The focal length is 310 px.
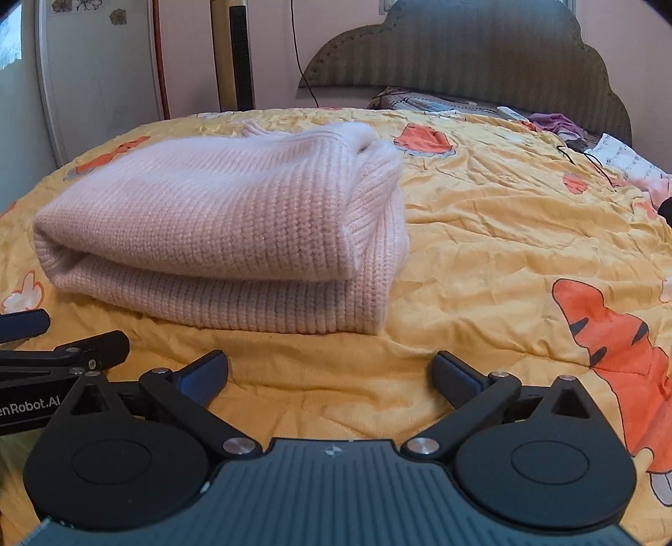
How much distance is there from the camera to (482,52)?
1082mm

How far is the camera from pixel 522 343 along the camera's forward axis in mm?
142

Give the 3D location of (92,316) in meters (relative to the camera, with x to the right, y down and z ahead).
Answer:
(-0.154, 0.022, 0.158)

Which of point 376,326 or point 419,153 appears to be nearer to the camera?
point 376,326

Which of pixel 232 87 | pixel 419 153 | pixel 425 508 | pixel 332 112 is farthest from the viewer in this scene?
pixel 232 87

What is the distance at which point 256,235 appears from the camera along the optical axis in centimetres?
11.8

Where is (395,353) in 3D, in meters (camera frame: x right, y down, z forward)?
(0.029, 0.034, 0.141)

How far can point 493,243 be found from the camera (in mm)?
216

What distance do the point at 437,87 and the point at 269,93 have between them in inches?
32.02

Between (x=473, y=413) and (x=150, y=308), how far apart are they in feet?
0.51

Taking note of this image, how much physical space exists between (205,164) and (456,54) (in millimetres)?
1526

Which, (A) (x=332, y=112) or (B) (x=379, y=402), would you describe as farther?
(A) (x=332, y=112)

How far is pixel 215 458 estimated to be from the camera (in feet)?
0.18

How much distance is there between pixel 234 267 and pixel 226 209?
26 millimetres

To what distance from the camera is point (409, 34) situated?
107.2 cm

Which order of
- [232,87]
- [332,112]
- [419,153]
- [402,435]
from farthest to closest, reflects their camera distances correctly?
[232,87] → [332,112] → [419,153] → [402,435]

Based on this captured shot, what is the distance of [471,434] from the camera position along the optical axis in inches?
2.45

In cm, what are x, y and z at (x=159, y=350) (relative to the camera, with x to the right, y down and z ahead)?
(-9.1, 3.6, 14.5)

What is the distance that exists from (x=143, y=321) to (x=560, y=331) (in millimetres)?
240

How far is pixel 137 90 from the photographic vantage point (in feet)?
3.45

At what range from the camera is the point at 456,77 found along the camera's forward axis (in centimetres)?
119.2

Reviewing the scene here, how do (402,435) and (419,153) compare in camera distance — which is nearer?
(402,435)
